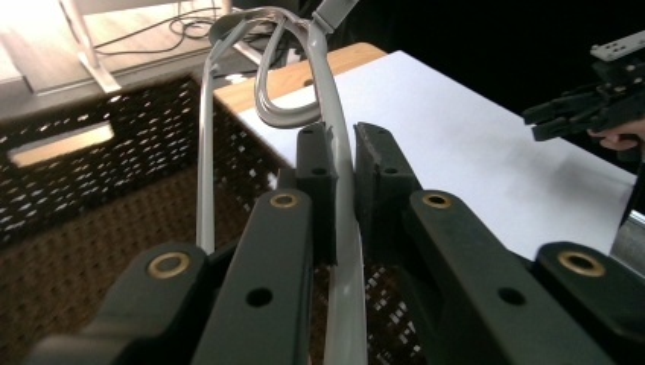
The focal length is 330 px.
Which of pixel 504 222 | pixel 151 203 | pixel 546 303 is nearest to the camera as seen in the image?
pixel 546 303

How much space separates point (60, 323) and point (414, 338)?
28.6 cm

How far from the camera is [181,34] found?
2.038 m

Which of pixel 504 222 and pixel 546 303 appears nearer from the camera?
pixel 546 303

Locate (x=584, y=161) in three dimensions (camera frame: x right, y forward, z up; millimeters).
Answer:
(456, 570, 36)

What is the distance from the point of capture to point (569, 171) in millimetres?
544

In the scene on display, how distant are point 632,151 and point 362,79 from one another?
0.431 m

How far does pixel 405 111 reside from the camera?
591mm

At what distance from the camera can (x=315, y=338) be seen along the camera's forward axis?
0.962 ft

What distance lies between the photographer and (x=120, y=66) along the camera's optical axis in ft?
5.531

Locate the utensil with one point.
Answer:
[320, 92]

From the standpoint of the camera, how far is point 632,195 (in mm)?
523

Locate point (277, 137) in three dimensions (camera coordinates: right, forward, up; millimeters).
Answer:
(-66, 486, 66)

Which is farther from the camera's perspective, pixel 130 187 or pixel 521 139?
pixel 521 139

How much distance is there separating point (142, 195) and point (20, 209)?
103mm

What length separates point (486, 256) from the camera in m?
0.061

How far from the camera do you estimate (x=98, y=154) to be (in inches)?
13.17

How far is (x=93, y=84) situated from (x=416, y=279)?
6.131 feet
